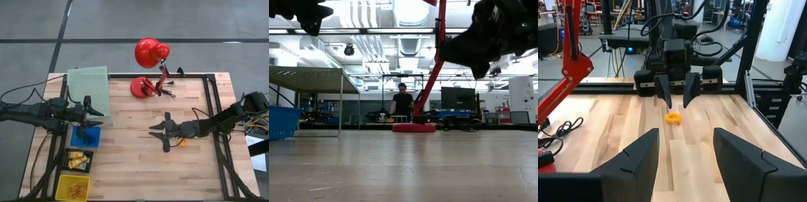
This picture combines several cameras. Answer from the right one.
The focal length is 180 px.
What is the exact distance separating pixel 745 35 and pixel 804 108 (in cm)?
253.3

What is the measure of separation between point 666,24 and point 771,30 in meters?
4.798

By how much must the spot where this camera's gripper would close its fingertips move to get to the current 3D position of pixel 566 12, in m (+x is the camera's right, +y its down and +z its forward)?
(-0.171, -0.155, 0.165)

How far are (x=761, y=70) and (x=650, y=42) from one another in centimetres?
384.7

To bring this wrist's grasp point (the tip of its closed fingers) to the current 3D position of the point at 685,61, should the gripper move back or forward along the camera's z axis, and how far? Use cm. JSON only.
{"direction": "forward", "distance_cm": 27.6}

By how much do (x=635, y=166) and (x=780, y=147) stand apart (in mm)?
537

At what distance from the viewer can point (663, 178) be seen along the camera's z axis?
1.282 ft

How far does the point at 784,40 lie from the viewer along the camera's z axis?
437.0 centimetres

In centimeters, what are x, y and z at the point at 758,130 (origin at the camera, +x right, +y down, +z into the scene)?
(26.3, 9.2, 55.5)

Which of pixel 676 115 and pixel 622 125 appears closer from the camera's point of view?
pixel 622 125

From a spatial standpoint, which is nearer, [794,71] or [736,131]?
[736,131]

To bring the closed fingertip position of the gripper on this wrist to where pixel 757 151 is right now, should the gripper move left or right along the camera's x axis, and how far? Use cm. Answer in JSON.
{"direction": "right", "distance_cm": 2.6}

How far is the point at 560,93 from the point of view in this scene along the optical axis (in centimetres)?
33.4

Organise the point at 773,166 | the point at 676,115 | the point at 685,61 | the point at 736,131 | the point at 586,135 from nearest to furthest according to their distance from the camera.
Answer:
the point at 773,166 → the point at 685,61 → the point at 586,135 → the point at 736,131 → the point at 676,115

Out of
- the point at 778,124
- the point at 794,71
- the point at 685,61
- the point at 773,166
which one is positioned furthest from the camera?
the point at 778,124

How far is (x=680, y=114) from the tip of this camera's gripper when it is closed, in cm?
51.1

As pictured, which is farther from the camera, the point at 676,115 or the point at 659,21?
the point at 676,115

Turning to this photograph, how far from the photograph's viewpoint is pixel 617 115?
59.9cm

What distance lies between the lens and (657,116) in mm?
603

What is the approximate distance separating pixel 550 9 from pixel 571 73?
611.6 cm

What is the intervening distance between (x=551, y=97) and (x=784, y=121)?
2.551m

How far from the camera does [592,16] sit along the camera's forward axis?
5.938 metres

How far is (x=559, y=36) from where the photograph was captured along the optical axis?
4640 mm

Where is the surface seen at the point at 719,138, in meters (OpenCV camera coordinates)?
(0.025, 0.019, 0.095)

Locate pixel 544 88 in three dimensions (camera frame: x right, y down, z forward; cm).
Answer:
(-211.6, -20.0, 296.4)

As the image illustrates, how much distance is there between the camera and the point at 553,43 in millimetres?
4576

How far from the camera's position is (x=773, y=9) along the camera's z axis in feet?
13.665
